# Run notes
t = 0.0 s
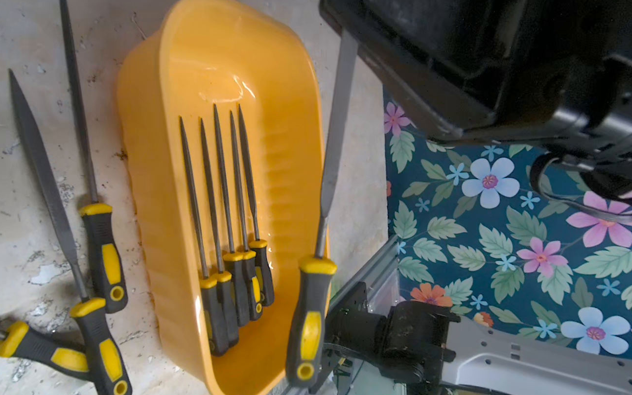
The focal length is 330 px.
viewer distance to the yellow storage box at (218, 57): 27.0 centimetres
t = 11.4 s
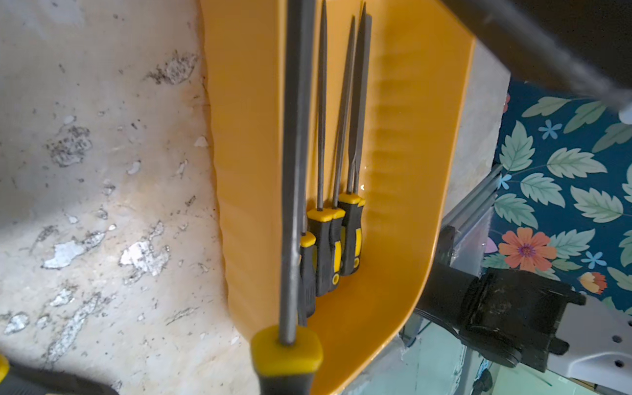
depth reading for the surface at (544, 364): 28.9 centimetres
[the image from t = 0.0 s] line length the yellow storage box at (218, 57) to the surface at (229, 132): 5.5 centimetres
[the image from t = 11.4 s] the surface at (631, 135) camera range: 50.4 centimetres
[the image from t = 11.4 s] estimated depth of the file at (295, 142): 7.6 centimetres
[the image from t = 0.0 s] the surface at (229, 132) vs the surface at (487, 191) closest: the surface at (229, 132)
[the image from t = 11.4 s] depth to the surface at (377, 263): 26.3 centimetres
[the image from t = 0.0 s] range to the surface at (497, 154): 62.9 centimetres
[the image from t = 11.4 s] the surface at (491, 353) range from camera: 32.5 centimetres
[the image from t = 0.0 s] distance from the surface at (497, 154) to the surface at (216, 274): 56.0 centimetres
